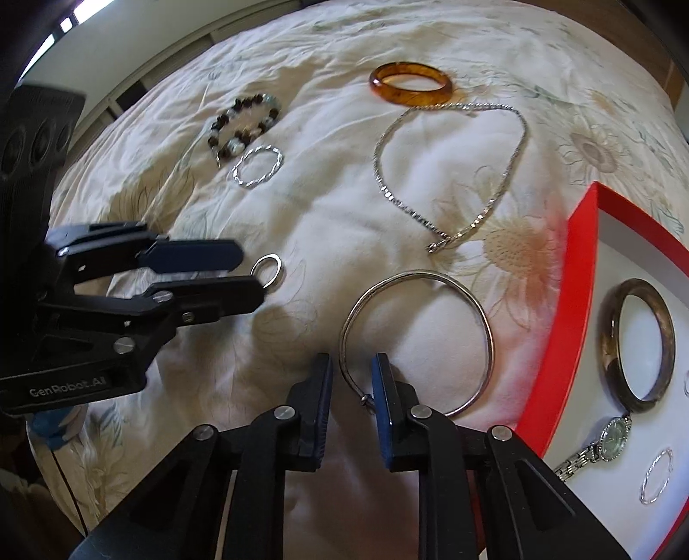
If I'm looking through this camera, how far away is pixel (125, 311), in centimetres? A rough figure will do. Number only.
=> 7
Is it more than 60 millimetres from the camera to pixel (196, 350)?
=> Yep.
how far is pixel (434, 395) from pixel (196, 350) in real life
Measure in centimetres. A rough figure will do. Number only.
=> 12
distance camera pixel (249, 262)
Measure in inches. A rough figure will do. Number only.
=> 6
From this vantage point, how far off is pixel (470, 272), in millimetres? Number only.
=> 115
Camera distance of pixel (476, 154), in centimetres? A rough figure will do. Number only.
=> 13
